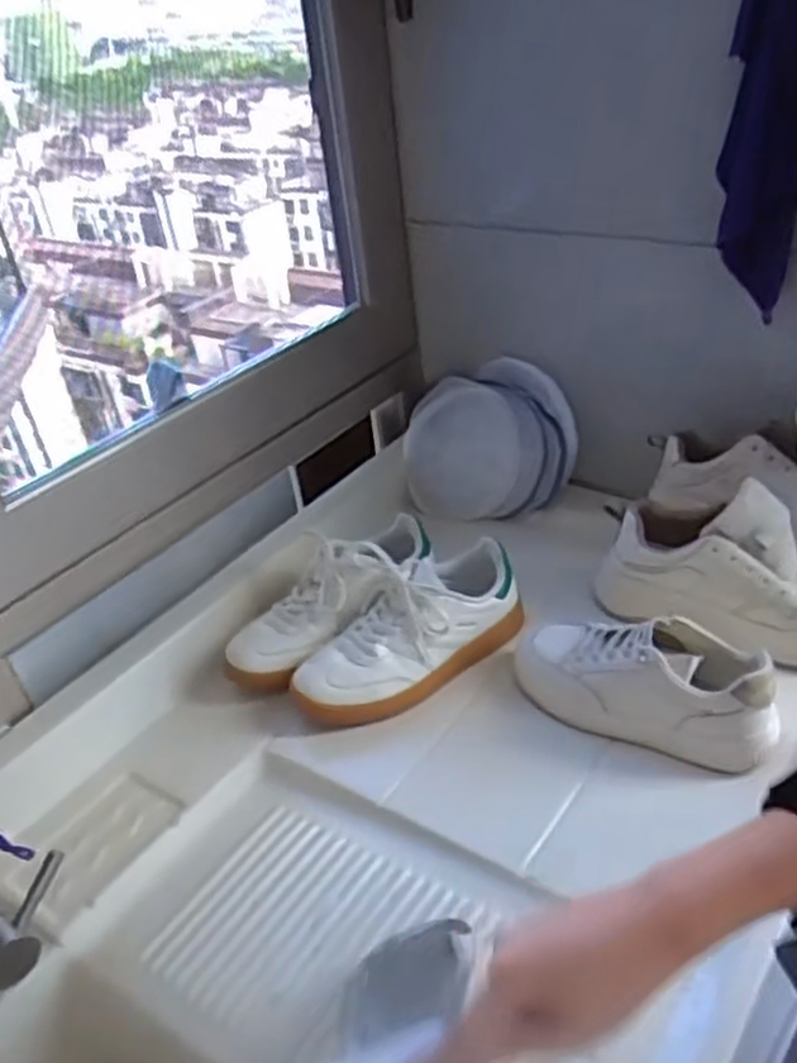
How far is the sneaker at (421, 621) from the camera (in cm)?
80.1
